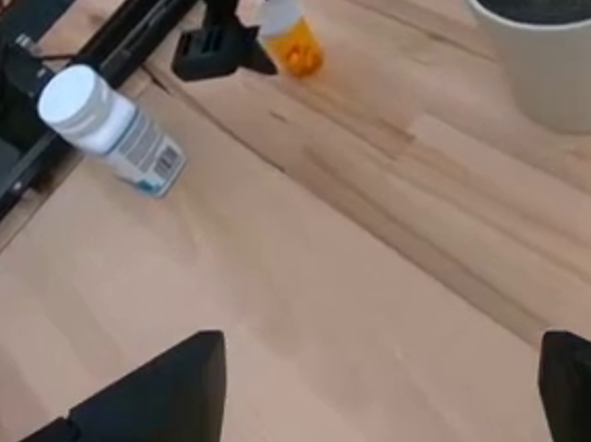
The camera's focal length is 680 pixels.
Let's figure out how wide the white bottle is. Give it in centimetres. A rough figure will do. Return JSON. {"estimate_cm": 4}
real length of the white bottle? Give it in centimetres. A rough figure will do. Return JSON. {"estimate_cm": 9}
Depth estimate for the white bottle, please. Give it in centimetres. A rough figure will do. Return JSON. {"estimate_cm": 38}
